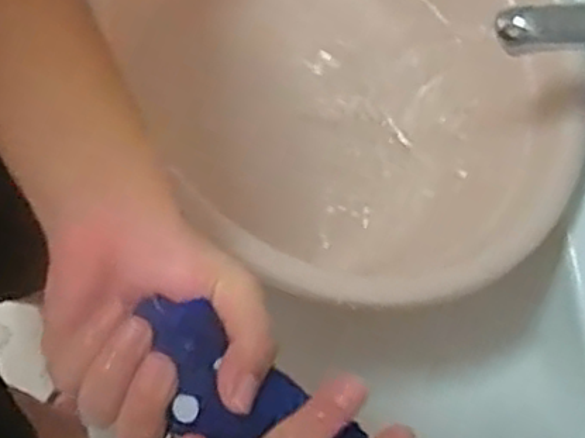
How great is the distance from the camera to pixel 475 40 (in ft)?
2.367

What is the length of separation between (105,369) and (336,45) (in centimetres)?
45.5

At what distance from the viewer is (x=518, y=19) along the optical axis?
21.32 inches

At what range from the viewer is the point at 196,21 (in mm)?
771

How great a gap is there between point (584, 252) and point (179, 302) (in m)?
0.366

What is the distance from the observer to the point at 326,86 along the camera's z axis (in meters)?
0.731

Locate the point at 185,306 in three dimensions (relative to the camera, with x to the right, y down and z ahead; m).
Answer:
(-0.047, 0.039, 0.396)

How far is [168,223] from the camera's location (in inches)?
16.18

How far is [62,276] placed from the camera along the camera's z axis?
1.329 feet

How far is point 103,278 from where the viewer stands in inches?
15.87

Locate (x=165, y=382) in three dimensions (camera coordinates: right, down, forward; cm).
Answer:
(-5.4, 7.0, 37.9)

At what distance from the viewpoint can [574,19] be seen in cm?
54.0

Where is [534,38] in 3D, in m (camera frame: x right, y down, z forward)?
(0.146, -0.108, 0.547)

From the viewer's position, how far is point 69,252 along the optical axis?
0.409 meters
